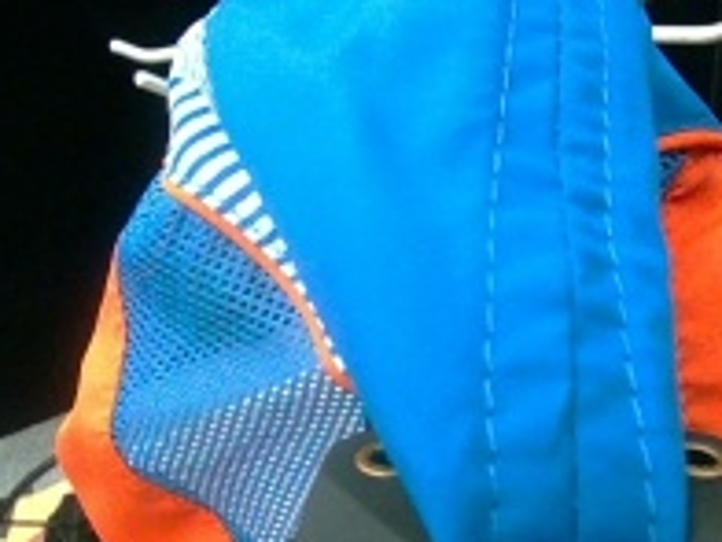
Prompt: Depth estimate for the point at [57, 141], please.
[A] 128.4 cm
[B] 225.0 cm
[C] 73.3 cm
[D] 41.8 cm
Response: [A] 128.4 cm

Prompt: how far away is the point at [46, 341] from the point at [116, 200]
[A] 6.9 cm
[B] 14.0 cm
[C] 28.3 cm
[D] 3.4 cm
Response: [C] 28.3 cm

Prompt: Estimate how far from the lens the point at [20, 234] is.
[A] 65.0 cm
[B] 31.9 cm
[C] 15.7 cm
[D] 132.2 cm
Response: [D] 132.2 cm

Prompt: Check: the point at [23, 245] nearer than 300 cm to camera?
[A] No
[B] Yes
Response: [B] Yes

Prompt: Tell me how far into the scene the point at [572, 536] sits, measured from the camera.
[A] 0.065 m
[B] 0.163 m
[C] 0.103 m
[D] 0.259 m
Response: [A] 0.065 m

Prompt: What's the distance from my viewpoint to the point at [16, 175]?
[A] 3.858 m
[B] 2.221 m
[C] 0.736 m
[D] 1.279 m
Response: [D] 1.279 m

